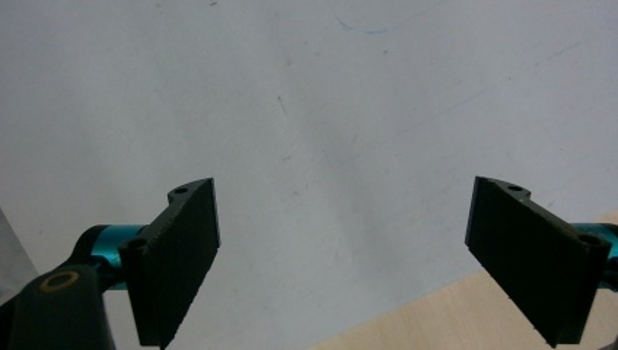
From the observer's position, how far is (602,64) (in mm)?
232

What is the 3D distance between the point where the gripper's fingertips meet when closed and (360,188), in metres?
0.134

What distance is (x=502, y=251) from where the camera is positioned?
0.087 m

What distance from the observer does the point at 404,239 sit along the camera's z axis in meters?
0.245

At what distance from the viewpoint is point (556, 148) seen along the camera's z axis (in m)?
0.237

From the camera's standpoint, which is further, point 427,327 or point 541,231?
point 427,327

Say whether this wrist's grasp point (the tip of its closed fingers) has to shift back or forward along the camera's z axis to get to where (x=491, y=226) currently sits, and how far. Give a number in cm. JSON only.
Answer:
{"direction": "back", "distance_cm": 2.1}

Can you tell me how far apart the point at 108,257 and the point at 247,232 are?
178 mm

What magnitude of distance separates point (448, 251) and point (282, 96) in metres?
0.174

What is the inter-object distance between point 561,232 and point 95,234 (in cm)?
10.6

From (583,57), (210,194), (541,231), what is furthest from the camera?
(583,57)

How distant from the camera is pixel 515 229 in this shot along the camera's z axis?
3.23 inches

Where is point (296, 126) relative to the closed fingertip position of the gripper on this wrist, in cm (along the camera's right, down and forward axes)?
(-1.8, -4.3, 12.7)

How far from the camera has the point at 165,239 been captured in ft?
0.232

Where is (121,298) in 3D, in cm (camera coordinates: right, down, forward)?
(-15.2, 10.1, 25.6)

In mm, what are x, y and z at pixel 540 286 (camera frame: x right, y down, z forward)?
(54, 26, 74)

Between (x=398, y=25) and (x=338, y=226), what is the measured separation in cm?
15.7

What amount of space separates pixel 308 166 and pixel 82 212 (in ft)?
0.596

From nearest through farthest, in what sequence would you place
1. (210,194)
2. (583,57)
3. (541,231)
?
(541,231), (210,194), (583,57)

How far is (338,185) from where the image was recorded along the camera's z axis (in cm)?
24.2

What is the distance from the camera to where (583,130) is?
0.236 metres

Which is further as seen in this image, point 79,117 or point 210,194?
point 79,117

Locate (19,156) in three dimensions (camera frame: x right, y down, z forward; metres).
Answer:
(-0.225, -0.014, 0.246)

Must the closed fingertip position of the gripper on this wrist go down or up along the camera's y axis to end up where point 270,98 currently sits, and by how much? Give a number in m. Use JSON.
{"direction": "up", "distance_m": 0.064}

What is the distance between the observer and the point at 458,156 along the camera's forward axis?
23.9cm

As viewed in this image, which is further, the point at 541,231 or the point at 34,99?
the point at 34,99

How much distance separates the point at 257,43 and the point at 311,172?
0.343 ft
